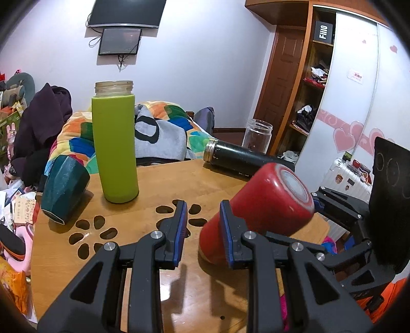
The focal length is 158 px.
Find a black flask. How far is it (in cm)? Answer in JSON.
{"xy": [243, 159], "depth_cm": 33.3}
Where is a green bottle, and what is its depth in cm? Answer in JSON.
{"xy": [115, 151], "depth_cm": 18.3}
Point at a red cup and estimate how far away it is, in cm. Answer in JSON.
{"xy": [259, 205], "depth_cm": 10.0}
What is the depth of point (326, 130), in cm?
104.7
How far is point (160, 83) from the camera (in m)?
1.514
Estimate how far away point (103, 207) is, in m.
0.206
